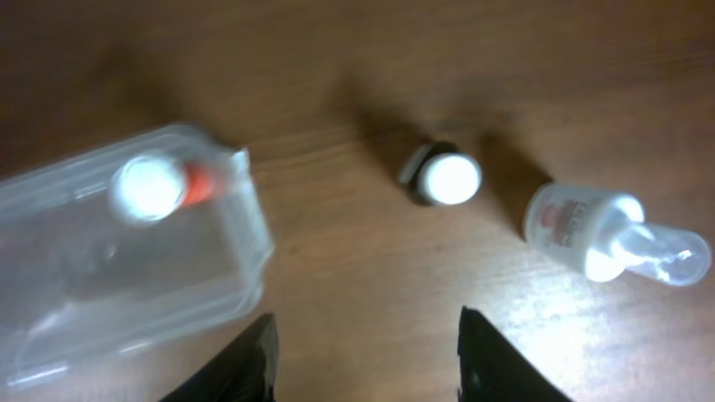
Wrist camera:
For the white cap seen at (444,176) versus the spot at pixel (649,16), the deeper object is the spot at pixel (649,16).
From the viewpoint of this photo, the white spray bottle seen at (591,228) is 23.8 cm away.
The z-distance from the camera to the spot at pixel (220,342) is 35.2 cm.
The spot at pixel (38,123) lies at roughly 32.7 cm from the camera.
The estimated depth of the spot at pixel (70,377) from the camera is 35.8 cm.
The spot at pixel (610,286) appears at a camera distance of 33.8 cm.
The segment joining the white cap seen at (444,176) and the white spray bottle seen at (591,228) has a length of 10.8 cm.
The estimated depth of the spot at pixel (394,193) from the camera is 33.0 cm.
